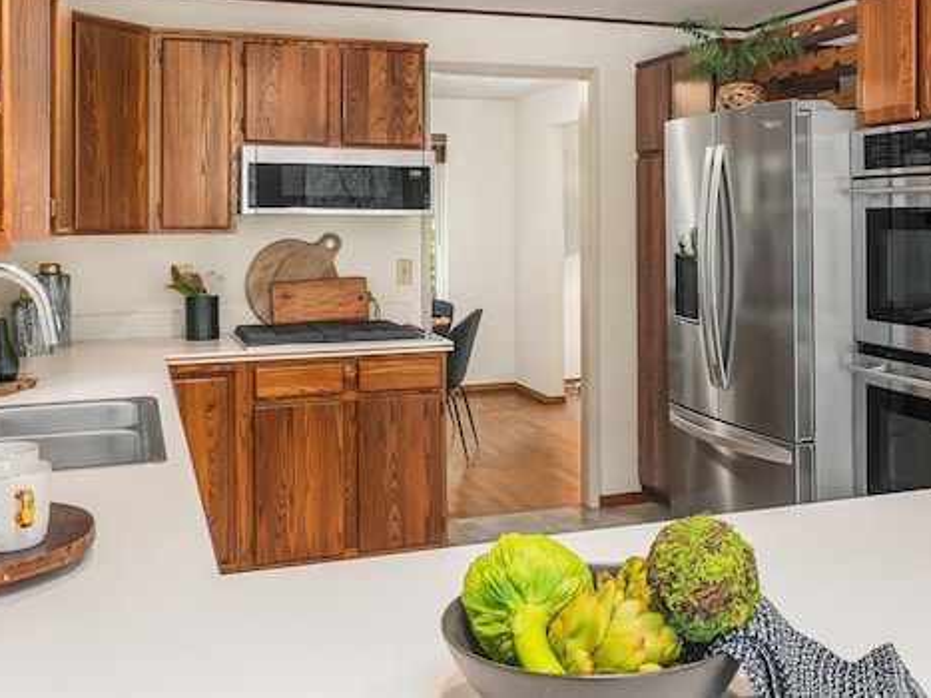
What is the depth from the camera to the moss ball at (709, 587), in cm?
85.5
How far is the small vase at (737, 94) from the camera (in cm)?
402.0
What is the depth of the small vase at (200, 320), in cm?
423.8
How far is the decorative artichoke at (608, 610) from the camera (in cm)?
86.8
